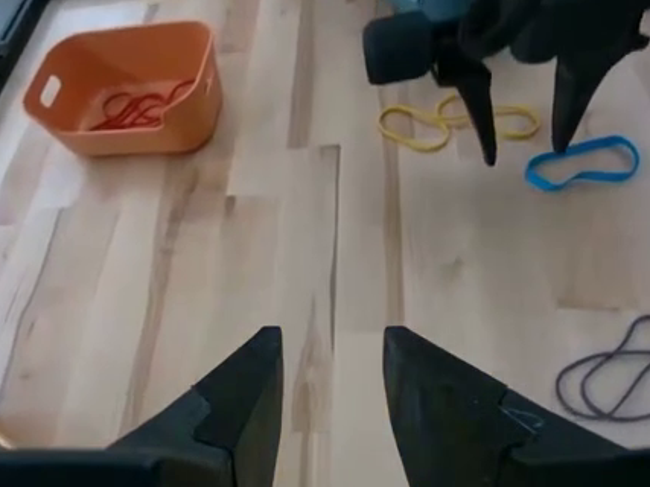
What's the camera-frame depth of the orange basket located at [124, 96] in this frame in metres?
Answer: 0.459
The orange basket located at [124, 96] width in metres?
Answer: 0.163
